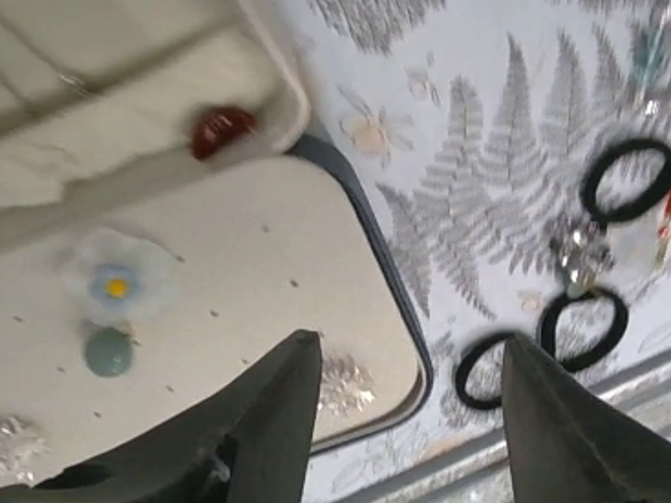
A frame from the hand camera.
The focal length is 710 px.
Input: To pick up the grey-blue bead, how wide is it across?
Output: 0.6 inches.
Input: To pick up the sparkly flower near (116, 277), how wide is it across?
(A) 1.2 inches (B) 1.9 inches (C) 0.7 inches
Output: A
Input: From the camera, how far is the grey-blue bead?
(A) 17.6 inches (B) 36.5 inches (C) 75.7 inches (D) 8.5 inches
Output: D
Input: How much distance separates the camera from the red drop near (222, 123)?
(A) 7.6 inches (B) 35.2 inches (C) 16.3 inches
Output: A
